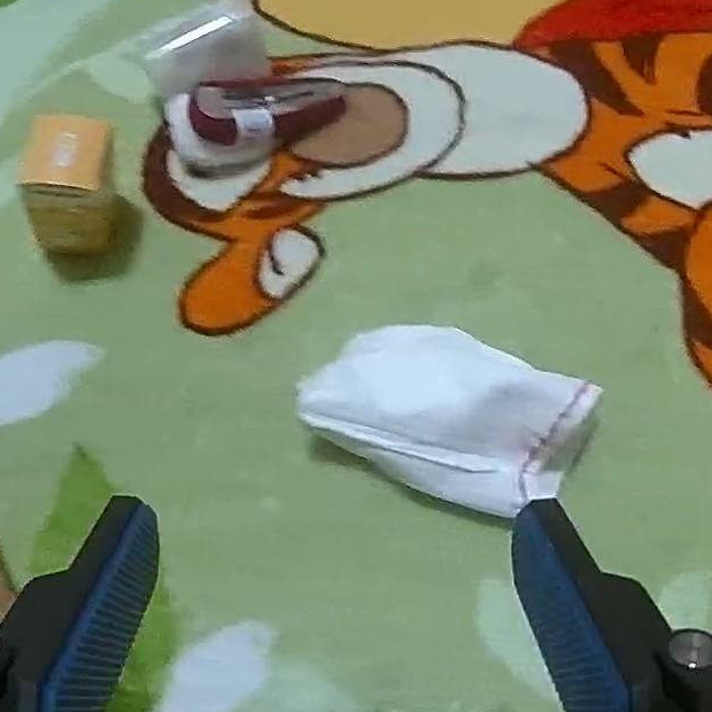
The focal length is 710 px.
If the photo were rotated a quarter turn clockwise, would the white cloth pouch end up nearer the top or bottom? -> bottom
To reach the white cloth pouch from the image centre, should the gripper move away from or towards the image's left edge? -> away from
